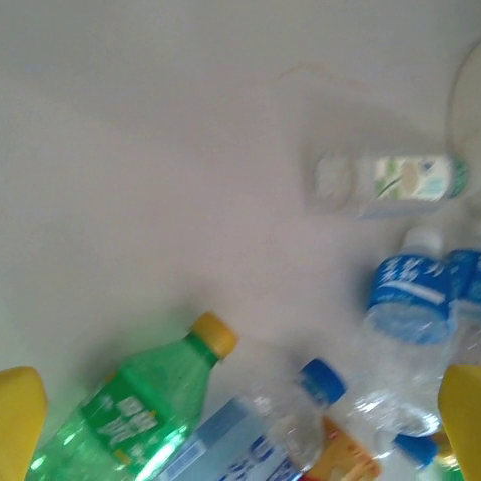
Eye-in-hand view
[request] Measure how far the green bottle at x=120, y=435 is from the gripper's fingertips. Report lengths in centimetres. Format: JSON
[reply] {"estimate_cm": 14.6}
